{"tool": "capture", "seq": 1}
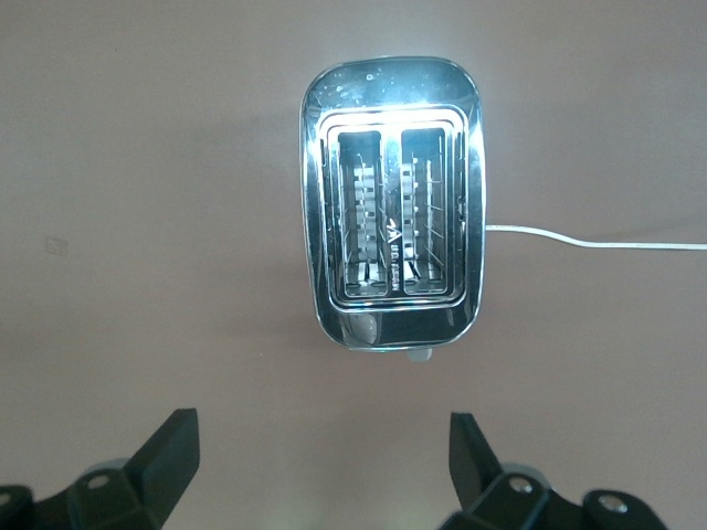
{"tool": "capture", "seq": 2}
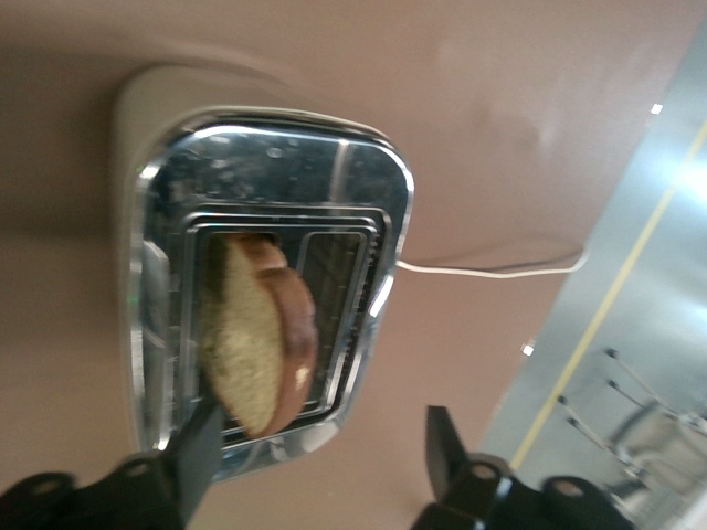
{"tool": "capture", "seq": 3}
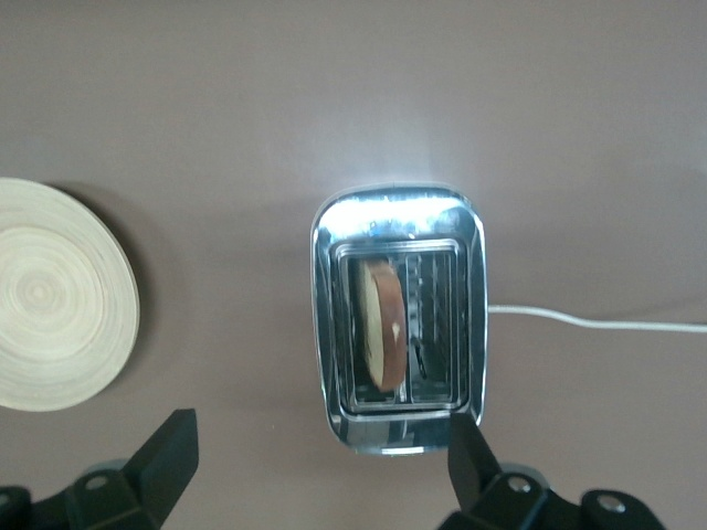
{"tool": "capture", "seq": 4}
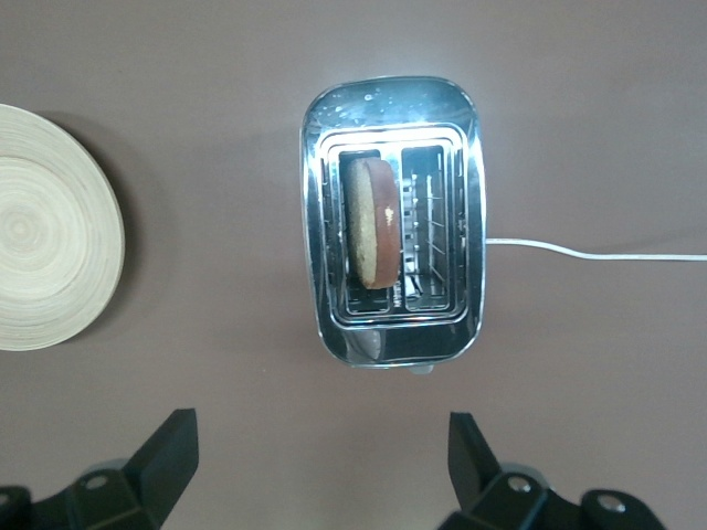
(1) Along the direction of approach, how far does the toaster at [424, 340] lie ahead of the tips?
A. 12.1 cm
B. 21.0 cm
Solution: B
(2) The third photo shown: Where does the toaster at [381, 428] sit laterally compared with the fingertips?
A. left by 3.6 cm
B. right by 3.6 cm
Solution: B
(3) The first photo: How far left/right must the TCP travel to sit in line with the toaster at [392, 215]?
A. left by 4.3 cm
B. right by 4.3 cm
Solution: B
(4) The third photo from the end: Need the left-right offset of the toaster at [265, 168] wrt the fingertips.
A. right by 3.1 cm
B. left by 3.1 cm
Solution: B
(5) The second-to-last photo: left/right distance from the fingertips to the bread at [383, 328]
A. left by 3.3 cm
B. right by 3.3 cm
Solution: B
